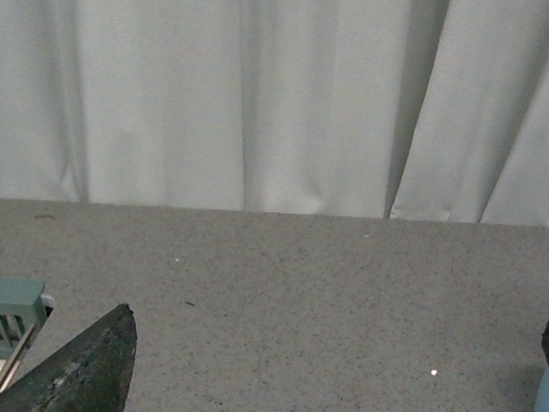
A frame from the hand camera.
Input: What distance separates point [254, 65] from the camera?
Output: 0.573 m.
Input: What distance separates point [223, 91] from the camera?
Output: 0.580 m.
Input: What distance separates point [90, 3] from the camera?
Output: 0.540 m.
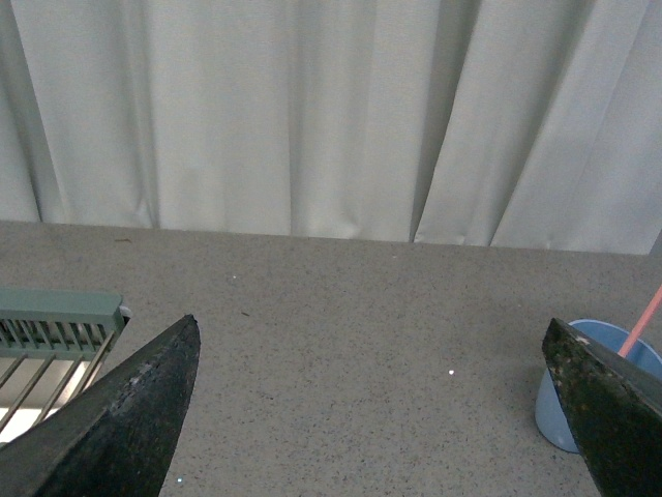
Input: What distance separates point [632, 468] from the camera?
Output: 0.073 m.
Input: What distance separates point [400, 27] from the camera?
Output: 0.488 m.
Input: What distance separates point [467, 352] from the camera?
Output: 0.473 m.
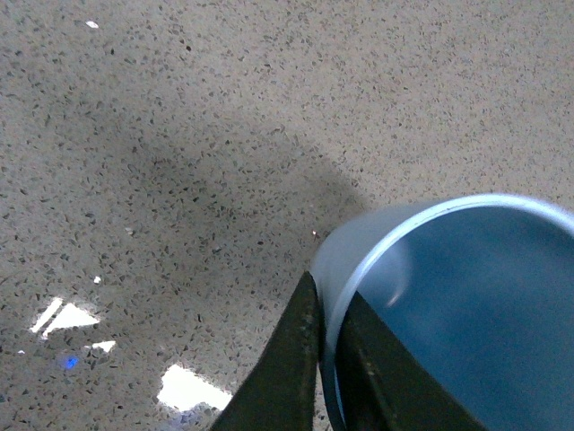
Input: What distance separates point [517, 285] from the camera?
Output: 0.117 m.
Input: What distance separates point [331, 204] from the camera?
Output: 0.199 m.
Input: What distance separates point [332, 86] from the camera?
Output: 0.207 m.
